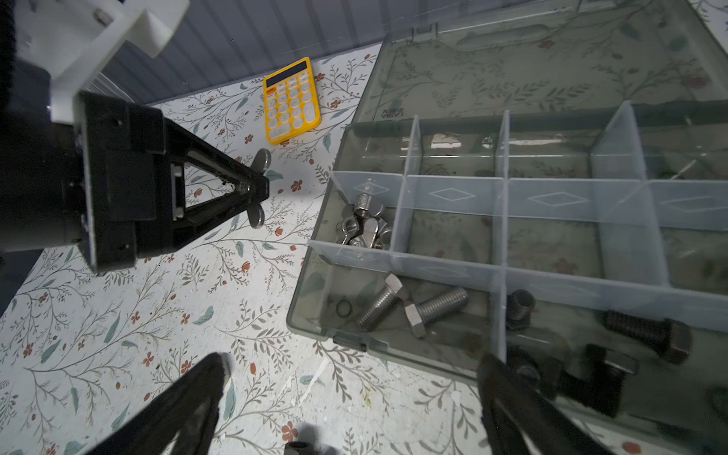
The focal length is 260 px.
Relative to my gripper, is the yellow calculator on the left or the right? Use a full sentence.
Answer: To center on the yellow calculator, the arm must translate left.
Along the gripper's forward direction, how far do the fingertips have left to the yellow calculator? Use centimetres. Roughly is fine. Use a full sentence.
Answer: For the fingertips to be even with the yellow calculator, the arm must advance 36cm.
